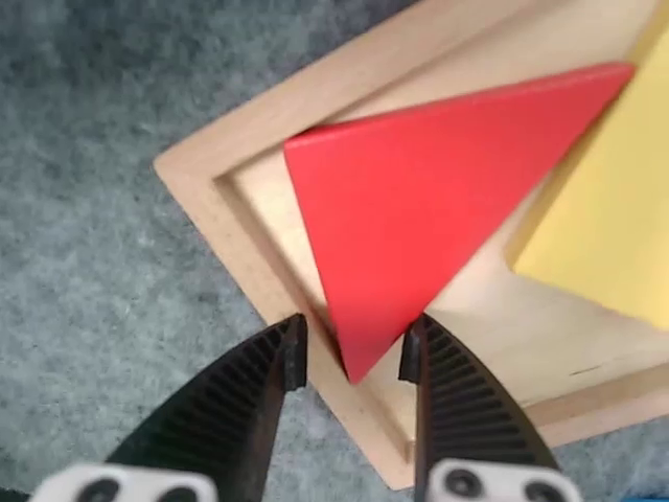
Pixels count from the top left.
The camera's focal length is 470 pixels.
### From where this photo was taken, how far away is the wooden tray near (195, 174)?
0.106 meters.

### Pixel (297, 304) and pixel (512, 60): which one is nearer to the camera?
Pixel (512, 60).

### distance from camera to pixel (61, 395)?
0.143 meters.

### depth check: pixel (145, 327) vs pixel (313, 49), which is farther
Pixel (145, 327).

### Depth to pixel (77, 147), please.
0.108 meters.

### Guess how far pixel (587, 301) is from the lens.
0.127 meters.

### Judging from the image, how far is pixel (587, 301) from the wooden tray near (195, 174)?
0.105 meters.

